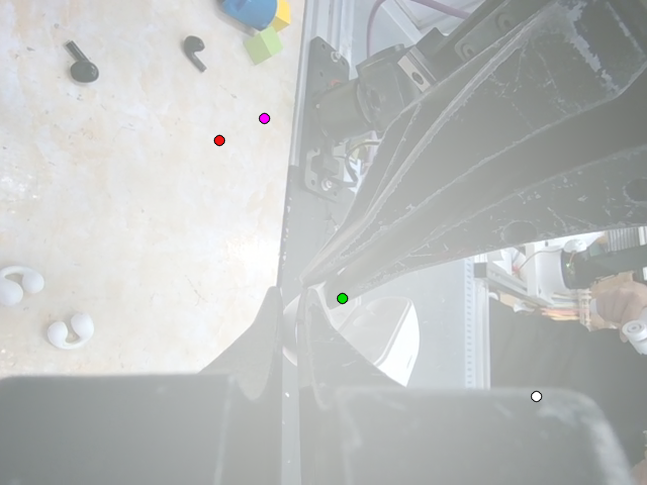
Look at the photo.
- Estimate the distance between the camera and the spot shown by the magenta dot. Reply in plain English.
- Its depth is about 45.8 cm.
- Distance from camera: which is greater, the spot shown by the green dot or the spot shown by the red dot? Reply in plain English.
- Farther: the spot shown by the red dot
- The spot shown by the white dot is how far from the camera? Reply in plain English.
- 3.4 cm.
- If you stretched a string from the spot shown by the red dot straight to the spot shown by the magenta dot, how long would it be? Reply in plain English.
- About 7.1 cm apart.
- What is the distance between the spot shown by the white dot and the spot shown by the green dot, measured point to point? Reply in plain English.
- Roughly 13.1 cm.
